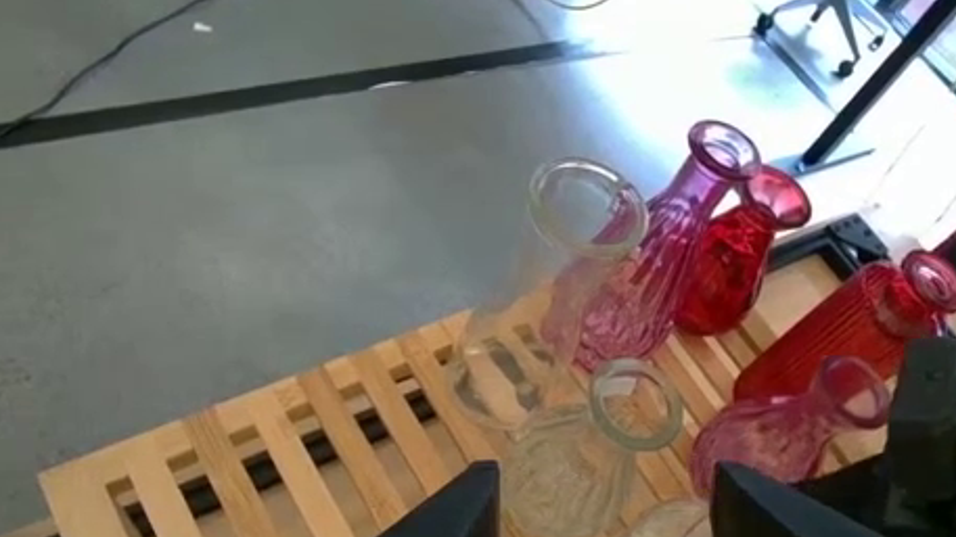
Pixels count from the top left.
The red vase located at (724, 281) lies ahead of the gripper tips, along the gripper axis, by 293 mm.
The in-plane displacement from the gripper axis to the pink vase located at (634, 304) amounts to 37 mm to the right and 33 mm down.
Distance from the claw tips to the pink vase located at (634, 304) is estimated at 252 mm.
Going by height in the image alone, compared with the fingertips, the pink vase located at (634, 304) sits higher.
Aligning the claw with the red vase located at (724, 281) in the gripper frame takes 95 mm to the right and 30 mm down.
